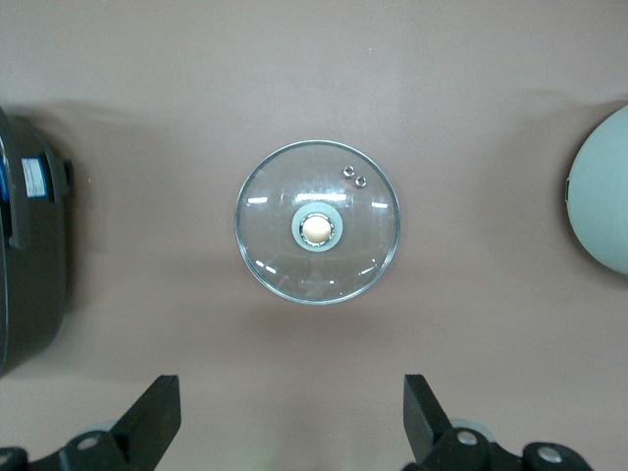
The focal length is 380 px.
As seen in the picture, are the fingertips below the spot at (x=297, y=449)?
No.
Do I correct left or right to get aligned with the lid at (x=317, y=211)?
Pretty sure it's right.
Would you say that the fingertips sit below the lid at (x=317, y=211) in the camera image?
Yes.
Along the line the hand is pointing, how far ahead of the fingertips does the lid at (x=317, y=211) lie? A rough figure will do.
36 cm.
